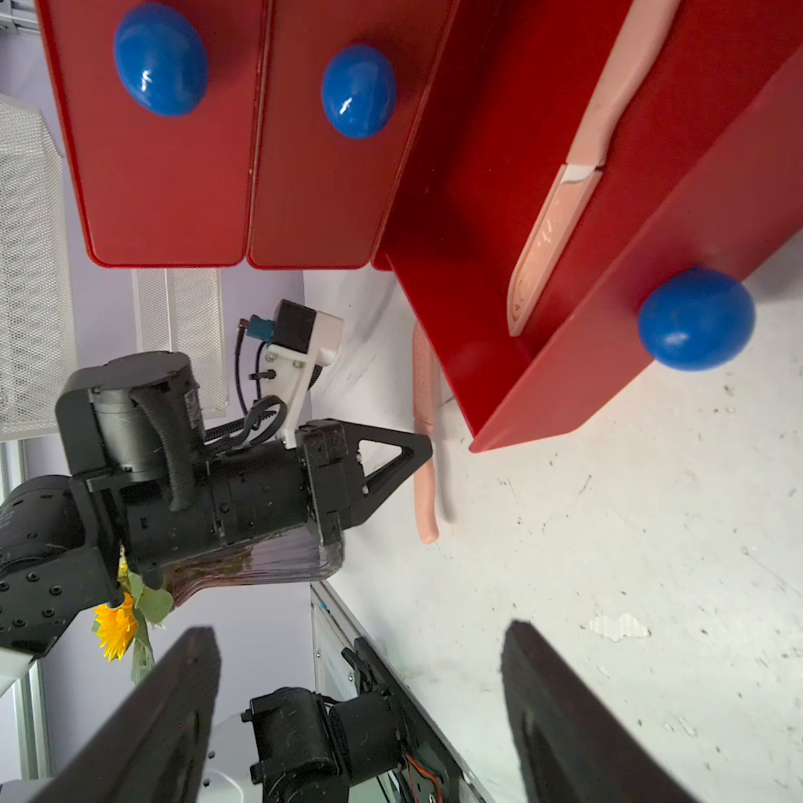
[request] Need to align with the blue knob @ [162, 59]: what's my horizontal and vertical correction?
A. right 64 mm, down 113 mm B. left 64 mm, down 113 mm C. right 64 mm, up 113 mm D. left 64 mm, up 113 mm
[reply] D
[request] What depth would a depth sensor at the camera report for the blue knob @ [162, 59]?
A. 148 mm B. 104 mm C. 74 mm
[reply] A
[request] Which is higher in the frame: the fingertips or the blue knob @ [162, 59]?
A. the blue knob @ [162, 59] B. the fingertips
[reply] A
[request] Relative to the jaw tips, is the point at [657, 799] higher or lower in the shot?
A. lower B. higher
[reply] A
